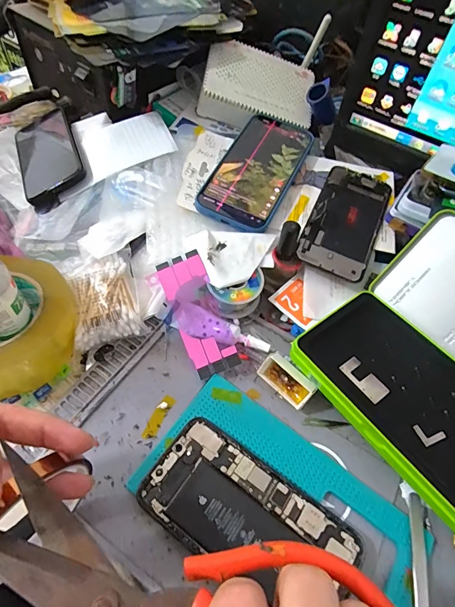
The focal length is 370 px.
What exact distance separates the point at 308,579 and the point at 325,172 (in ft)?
1.28

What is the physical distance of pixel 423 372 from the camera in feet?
1.02

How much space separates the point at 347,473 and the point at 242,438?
3.32 inches

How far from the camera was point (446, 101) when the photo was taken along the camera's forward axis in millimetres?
371

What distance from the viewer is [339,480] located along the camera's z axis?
27.9 cm

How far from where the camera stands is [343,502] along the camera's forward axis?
274 mm

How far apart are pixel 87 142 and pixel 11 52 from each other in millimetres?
1086

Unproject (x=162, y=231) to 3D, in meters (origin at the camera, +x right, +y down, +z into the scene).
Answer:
(-0.066, -0.073, 0.372)

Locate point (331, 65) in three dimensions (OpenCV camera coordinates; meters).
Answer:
(0.156, -0.356, 0.551)

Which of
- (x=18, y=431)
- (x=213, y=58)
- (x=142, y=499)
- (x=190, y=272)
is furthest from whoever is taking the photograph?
(x=213, y=58)

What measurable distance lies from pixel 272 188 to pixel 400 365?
21.8cm

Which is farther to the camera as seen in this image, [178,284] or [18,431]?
[178,284]

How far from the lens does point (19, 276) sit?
0.32 metres

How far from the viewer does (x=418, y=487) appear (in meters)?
0.26

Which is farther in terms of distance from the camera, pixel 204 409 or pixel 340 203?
pixel 340 203

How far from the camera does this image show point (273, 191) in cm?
39.2

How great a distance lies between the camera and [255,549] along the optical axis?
0.547 feet

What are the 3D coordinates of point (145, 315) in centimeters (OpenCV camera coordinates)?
(-7.7, 1.1, 34.7)

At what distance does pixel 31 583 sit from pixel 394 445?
238 mm

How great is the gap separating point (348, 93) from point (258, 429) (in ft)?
1.23

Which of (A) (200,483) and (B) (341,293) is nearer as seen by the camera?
(A) (200,483)

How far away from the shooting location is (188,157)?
1.350ft

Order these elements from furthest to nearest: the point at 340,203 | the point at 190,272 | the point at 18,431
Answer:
the point at 340,203, the point at 190,272, the point at 18,431
